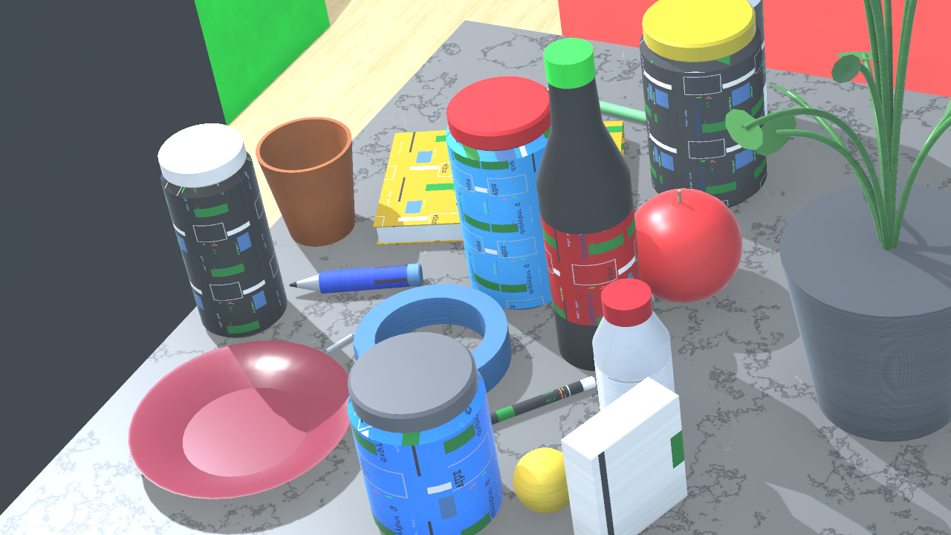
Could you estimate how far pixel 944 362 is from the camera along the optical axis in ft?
3.552

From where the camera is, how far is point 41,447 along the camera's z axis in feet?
5.591

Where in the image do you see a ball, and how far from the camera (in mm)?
[541,481], 1097 mm

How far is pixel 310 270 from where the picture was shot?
1.349 m

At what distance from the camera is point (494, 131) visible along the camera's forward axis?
1187mm

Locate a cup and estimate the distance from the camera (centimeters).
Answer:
[313,190], 133.0 centimeters

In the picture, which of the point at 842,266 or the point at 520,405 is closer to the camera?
the point at 842,266

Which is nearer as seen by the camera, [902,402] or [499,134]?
[902,402]

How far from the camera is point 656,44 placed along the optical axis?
49.99 inches

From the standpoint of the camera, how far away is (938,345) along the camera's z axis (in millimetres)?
1068

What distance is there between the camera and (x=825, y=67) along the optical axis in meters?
1.687

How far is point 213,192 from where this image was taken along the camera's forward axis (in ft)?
3.984

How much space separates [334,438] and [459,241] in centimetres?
23.1

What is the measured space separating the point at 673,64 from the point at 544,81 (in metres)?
0.255

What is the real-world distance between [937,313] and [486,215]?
32.1 cm

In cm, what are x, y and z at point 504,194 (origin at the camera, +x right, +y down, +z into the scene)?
(1.9, -4.8, 121.1)

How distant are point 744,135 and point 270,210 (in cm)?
196.4

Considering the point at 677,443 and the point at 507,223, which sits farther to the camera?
the point at 507,223

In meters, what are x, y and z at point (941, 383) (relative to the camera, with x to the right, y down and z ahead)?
(0.280, 0.069, 1.097)
